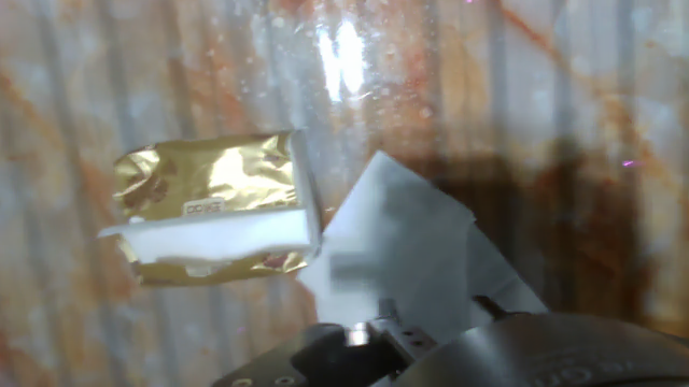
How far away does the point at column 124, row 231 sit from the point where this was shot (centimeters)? approx. 30.8 cm
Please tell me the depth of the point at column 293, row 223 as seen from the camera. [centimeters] approx. 30.5 cm
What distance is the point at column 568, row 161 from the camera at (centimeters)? approx. 35.5 cm
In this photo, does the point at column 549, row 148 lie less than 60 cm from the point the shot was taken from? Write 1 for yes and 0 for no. 1
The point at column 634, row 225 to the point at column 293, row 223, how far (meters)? approx. 0.252 m
